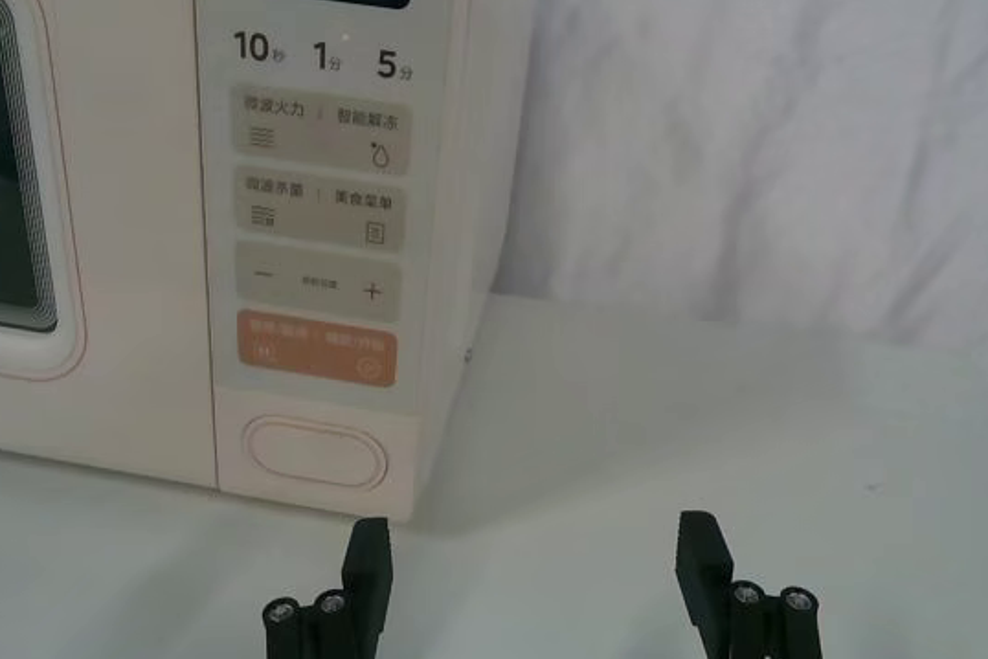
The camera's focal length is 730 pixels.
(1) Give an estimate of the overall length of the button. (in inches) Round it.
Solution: 2
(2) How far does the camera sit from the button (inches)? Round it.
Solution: 11
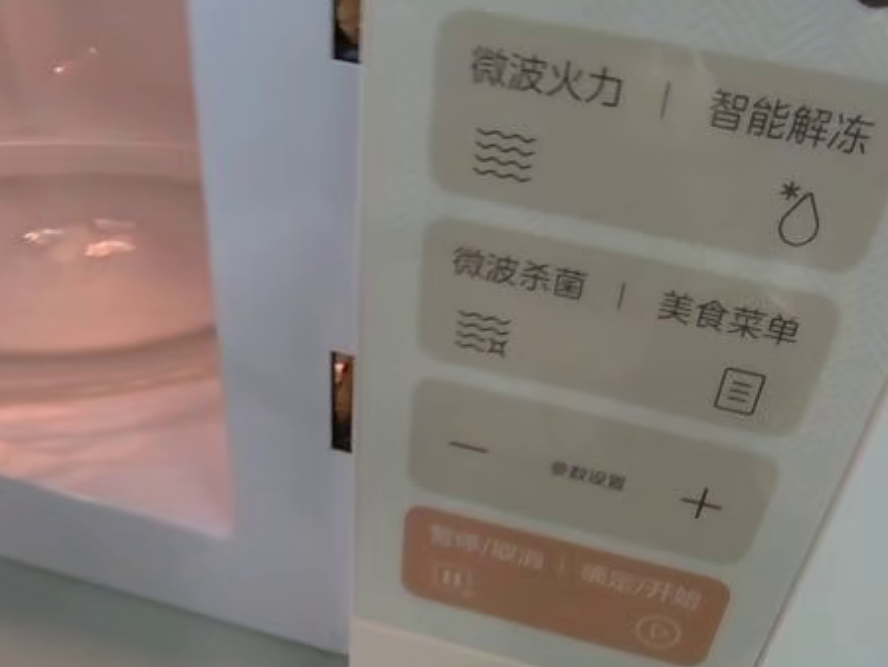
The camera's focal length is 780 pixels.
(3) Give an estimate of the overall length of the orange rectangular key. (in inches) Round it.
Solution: 2
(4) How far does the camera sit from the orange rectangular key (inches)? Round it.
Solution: 5
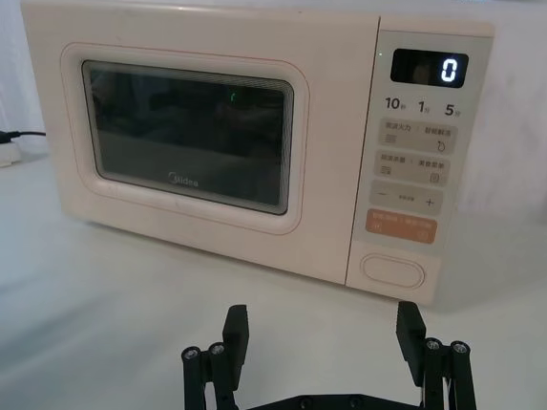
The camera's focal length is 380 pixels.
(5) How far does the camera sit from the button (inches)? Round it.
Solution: 13
